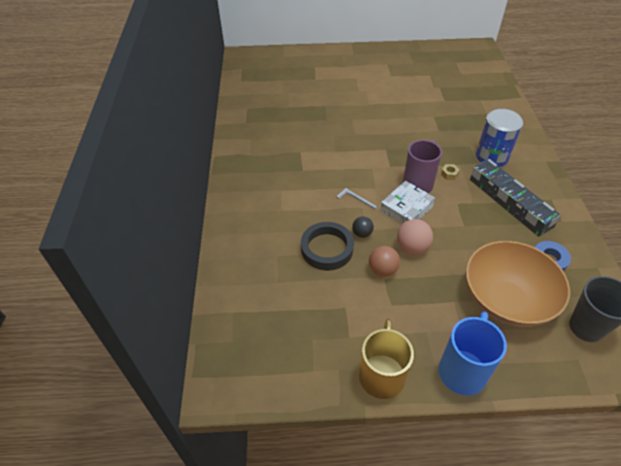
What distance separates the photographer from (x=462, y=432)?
162.6 cm

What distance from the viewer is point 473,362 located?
71.0 centimetres

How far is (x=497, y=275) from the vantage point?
3.041 ft

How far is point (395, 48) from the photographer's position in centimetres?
145.5

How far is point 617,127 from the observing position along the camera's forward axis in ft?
8.599

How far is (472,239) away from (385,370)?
33.9 cm

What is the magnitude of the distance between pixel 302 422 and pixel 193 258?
1.140ft

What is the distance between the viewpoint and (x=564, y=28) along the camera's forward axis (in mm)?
3284

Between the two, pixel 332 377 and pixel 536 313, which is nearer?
pixel 332 377

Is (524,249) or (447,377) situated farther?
(524,249)

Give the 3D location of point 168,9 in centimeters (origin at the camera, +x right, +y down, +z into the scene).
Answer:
(-22.7, -35.8, 80.5)

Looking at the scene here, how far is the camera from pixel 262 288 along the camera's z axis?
0.921 metres

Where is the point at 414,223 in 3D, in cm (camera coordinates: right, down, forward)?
(19.3, -1.7, 93.2)

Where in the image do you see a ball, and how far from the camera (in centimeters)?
(384,261), 89.5 centimeters

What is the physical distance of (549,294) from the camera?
2.886ft

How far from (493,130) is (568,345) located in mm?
458

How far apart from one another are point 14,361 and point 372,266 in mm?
1527

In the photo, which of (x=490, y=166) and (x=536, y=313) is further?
(x=490, y=166)
